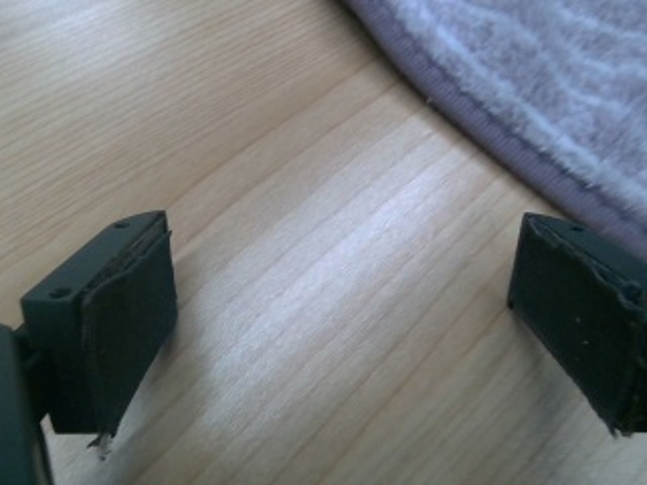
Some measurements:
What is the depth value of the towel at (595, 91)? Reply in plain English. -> It's about 0.138 m away.
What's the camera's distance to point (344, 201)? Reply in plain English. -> About 0.119 m from the camera.
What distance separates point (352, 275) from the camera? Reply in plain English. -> Maybe 0.114 m.
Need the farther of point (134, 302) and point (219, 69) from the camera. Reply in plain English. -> Point (219, 69), I'd say.
